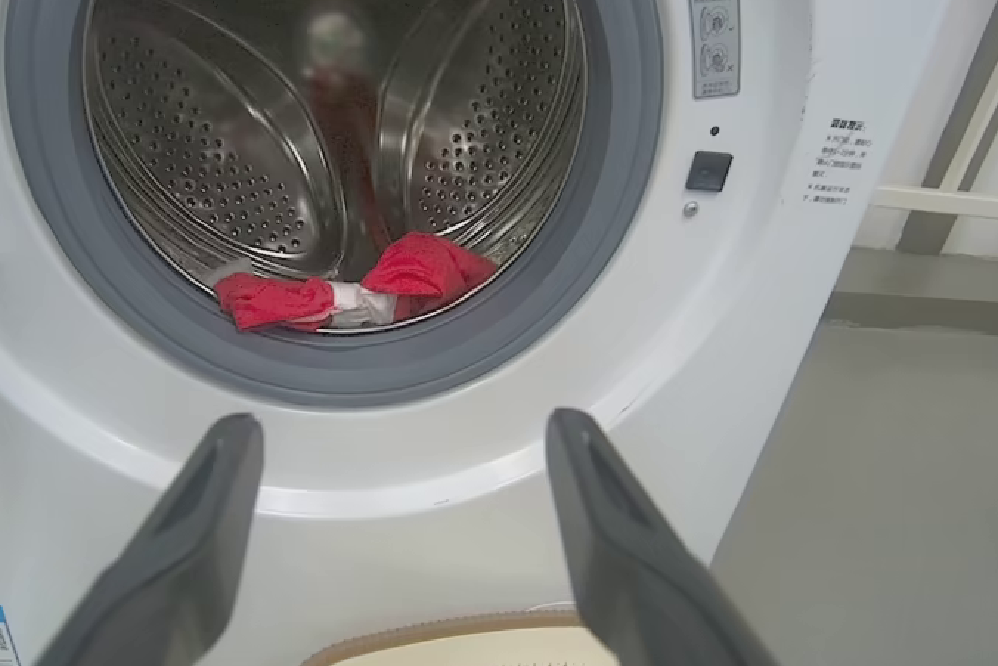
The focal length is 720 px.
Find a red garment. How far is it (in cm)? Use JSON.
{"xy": [431, 270], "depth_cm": 51.4}
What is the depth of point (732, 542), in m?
0.870
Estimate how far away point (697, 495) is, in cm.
53.0
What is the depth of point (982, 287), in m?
1.547
